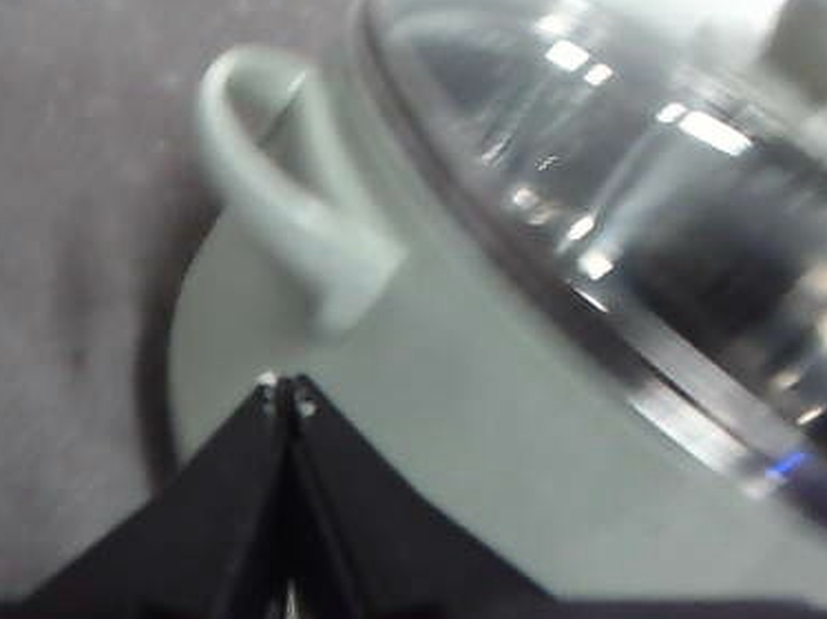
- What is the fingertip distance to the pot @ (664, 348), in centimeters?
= 9
